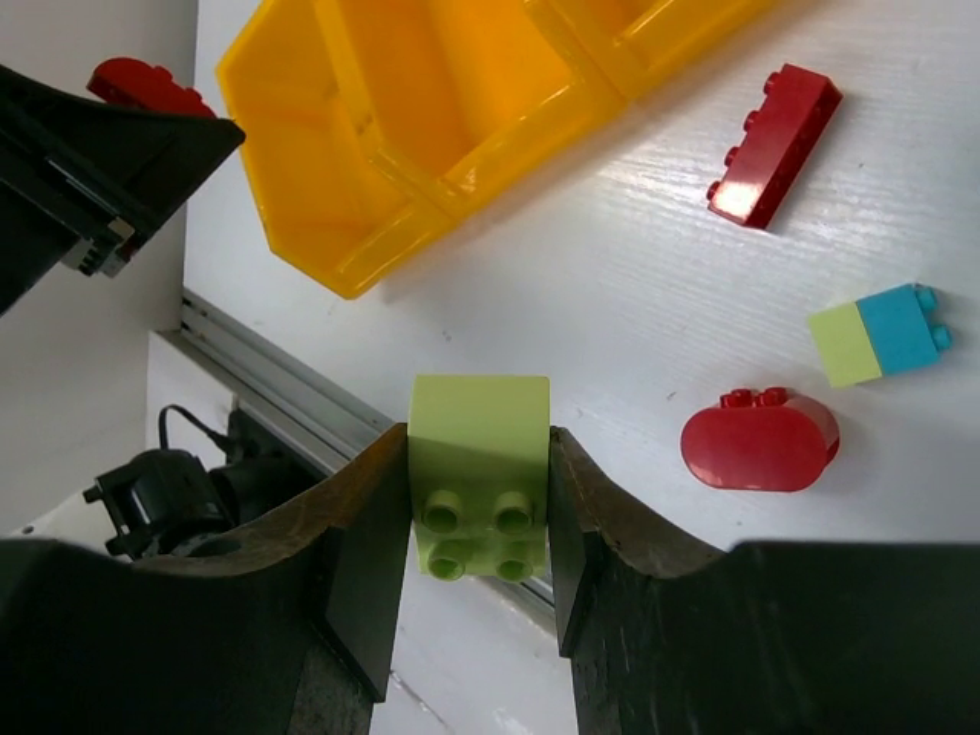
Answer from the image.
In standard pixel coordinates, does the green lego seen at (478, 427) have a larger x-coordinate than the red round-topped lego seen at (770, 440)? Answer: No
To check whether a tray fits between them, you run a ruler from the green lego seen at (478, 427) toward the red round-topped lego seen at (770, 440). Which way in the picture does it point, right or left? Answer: Right
